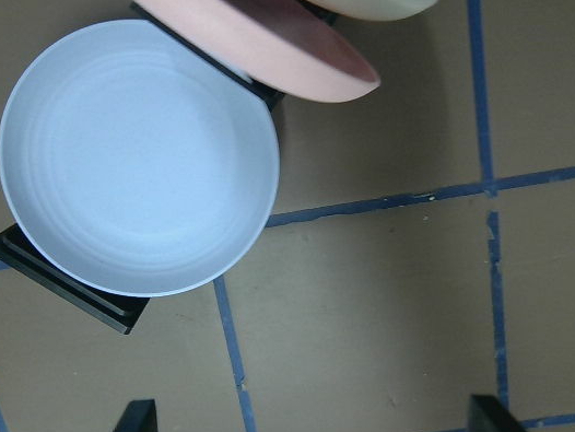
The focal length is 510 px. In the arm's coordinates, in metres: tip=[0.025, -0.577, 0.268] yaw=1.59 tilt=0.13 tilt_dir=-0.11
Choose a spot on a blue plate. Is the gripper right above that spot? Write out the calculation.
Blue plate: pixel (140, 155)
Where the gripper would land: (290, 217)
Offset right in the picture ~ -0.118 m
Offset up in the picture ~ 0.057 m
Picture right, in the arm's axes = (cos(yaw), sin(yaw)) = (cos(1.59), sin(1.59)) = (-0.019, 1.000)
Picture up, in the arm's axes = (-sin(yaw), cos(yaw)) = (-1.000, -0.019)
Move = offset right * picture right + offset up * picture up = -0.118 * (-0.019, 1.000) + 0.057 * (-1.000, -0.019) = (-0.055, -0.119) m
Goal = tip + move = (0.025, -0.577) + (-0.055, -0.119) = (-0.030, -0.696) m
Length of the move = sqrt((-0.055)**2 + (-0.119)**2) = 0.131 m
Lined up (within 0.02 m)? 0.131 >= 0.02, so no
